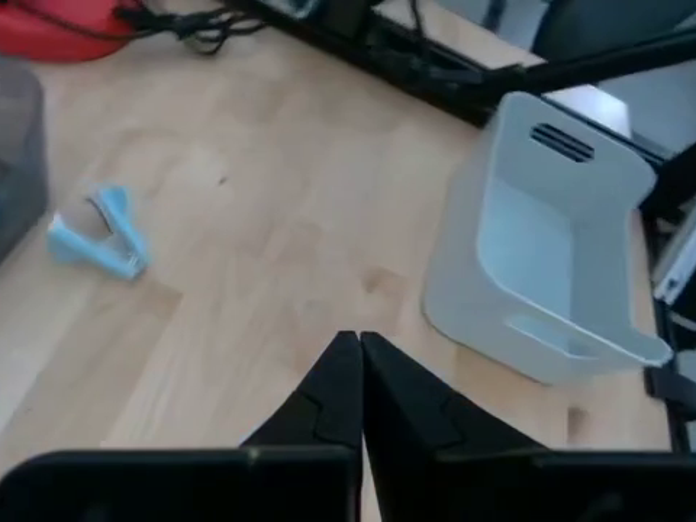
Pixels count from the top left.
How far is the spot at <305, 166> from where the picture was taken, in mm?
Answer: It's 368 millimetres away.
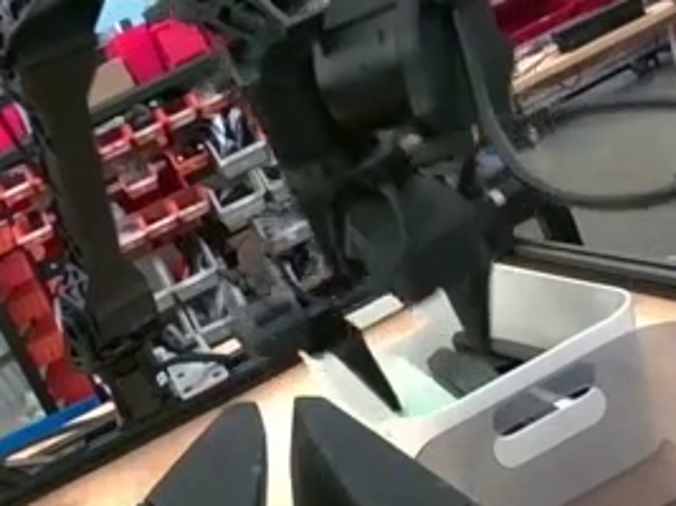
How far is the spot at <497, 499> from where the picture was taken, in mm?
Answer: It's 384 millimetres away.
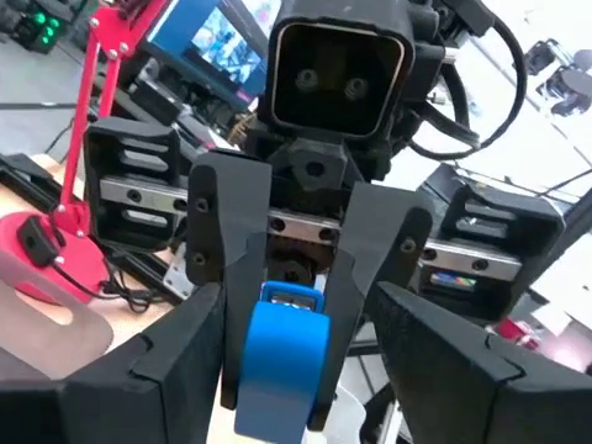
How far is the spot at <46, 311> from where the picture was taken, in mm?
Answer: It's 348 millimetres away.
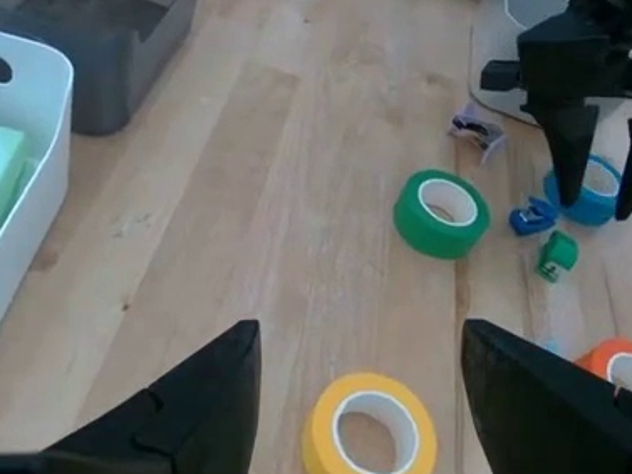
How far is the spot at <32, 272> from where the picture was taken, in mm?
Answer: It's 283 millimetres away.
